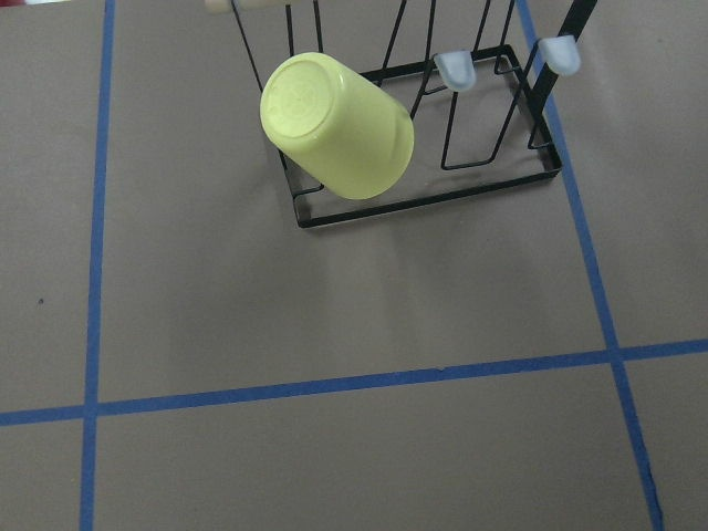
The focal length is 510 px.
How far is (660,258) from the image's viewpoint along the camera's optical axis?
0.42m

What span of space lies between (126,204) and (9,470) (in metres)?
0.22

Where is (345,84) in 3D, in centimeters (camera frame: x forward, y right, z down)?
(27.8, -0.5, -9.9)

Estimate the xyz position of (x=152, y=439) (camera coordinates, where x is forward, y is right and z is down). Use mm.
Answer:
(386, -152, 129)

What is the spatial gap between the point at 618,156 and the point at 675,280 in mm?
115

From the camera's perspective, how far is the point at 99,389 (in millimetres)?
397

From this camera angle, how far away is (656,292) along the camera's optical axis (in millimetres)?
410

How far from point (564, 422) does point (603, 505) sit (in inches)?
2.40

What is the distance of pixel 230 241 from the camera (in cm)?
42.9

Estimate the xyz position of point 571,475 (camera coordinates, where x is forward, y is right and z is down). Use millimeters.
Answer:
(372, 158, 151)

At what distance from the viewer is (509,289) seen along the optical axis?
41.3 centimetres

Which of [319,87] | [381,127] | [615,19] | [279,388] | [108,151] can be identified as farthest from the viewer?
[615,19]

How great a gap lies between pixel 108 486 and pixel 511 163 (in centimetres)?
40.8

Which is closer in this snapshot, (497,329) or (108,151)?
(497,329)

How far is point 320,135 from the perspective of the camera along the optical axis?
279 millimetres

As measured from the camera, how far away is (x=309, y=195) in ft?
1.43

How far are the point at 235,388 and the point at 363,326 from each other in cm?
11.0

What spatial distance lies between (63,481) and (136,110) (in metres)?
0.32

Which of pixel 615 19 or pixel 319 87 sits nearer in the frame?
pixel 319 87

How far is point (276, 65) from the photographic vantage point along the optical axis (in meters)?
0.48

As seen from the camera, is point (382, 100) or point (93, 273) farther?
point (93, 273)

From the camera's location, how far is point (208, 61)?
48.3 cm

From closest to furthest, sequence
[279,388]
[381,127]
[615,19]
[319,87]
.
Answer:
[319,87]
[381,127]
[279,388]
[615,19]
